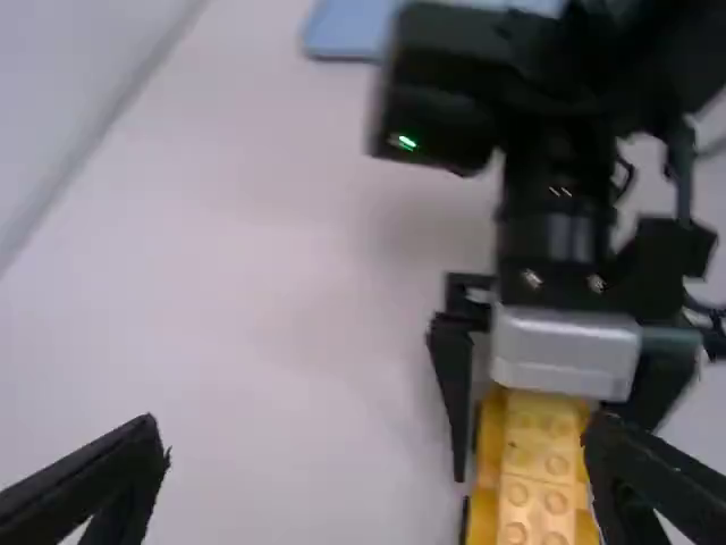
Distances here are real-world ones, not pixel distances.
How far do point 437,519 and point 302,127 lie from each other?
1.087ft

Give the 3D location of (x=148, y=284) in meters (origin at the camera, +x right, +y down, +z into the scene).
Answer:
(-0.172, 0.006, 0.337)

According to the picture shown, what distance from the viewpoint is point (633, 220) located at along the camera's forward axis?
308mm

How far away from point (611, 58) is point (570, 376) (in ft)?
0.385

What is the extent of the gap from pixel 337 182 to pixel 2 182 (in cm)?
28.2

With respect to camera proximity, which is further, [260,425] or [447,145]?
[260,425]

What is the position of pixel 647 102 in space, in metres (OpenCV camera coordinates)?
(0.104, -0.066, 0.166)

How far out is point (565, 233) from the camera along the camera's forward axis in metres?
0.171

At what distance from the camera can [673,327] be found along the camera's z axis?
17.2 centimetres

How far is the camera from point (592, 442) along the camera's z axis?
9.2 centimetres

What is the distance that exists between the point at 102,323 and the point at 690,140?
0.369m

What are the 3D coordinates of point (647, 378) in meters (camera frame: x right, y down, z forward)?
(0.115, 0.043, 0.184)

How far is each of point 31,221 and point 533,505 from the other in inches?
17.91

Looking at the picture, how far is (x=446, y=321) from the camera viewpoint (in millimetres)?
206

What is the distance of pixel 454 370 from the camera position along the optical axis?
8.09 inches

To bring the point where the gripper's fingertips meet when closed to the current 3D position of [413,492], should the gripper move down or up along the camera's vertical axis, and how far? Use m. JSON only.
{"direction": "down", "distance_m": 0.083}

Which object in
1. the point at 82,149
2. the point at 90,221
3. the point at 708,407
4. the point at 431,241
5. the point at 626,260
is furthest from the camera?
the point at 82,149

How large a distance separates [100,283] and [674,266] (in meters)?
0.372

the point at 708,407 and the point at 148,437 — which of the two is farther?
the point at 708,407

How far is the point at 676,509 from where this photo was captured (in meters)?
0.067

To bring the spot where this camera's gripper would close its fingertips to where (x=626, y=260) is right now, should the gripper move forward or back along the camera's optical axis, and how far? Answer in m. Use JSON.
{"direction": "forward", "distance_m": 0.070}

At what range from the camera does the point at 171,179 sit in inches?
15.49

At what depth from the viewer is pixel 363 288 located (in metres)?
0.310

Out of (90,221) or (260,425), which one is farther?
(90,221)

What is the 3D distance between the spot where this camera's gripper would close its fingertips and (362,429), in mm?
175

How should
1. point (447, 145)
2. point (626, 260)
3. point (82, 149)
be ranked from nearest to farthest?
point (626, 260) < point (447, 145) < point (82, 149)

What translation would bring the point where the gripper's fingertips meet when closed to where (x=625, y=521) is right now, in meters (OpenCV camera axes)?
(0.046, 0.011, -0.014)
